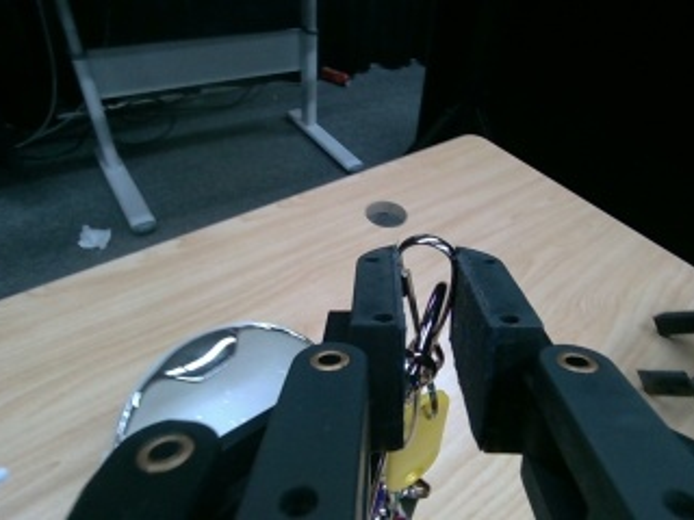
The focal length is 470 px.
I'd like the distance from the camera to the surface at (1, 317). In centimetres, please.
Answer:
Depth: 41.1 centimetres.
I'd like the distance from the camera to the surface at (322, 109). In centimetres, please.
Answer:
Depth: 203.5 centimetres.
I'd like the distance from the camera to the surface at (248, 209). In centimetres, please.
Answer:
Depth: 152.0 centimetres.
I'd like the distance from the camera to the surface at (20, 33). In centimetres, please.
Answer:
Depth: 147.3 centimetres.
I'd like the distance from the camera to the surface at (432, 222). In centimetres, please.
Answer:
Depth: 54.6 centimetres.
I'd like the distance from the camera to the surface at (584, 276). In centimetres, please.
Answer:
Depth: 49.8 centimetres.
